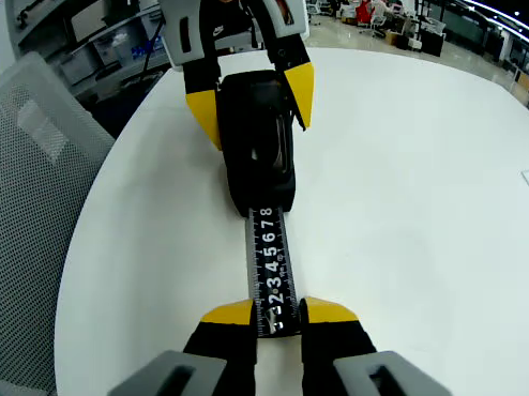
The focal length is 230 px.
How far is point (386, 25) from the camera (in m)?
3.302
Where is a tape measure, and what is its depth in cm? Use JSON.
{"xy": [273, 292], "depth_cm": 11.6}
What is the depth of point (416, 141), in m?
0.222
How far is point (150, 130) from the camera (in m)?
0.255
